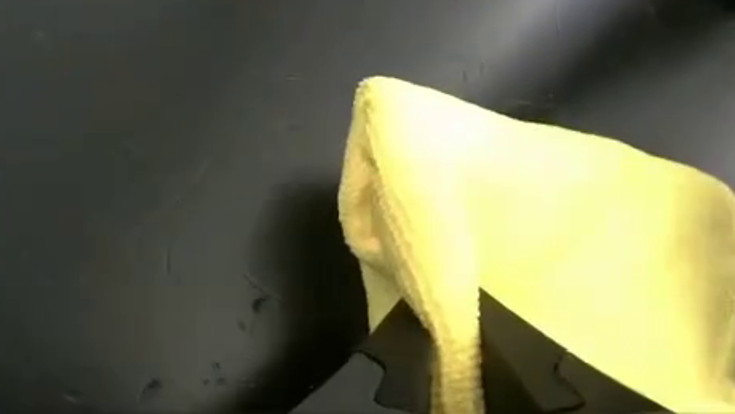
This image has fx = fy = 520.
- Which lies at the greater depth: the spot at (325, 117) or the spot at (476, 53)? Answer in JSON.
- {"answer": "spot at (476, 53)"}
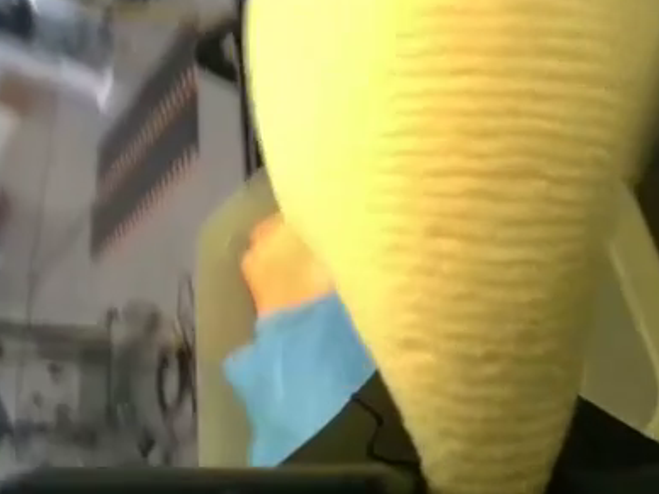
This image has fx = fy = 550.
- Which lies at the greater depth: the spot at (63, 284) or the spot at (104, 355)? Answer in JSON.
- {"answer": "spot at (63, 284)"}
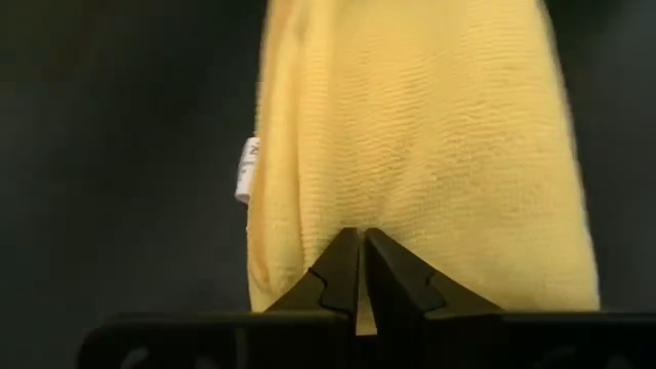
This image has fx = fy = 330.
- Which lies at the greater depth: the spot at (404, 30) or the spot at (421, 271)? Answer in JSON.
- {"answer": "spot at (404, 30)"}
